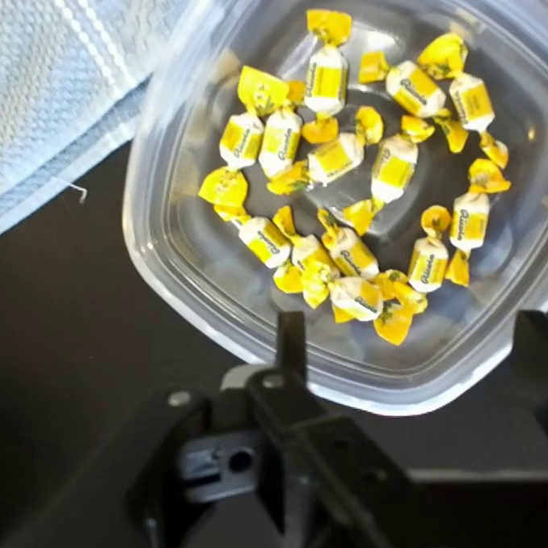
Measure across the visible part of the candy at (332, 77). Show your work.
Actual size: about 1.7 cm
Edge pixels: (307, 76), (347, 78)
Apparent size = sqrt((347 - 307)^2 + (78 - 76)^2) = 40 px
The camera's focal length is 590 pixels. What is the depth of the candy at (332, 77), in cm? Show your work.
Depth = focal length * actual size / apparent size = 590 * 1.7 / 40 = 25.1 cm
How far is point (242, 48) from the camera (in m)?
0.25
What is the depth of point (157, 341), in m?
0.32
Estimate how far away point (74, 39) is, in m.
0.26
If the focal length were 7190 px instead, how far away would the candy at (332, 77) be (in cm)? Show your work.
Depth = focal length * actual size / apparent size = 7190 * 1.7 / 40 = 305.6 cm
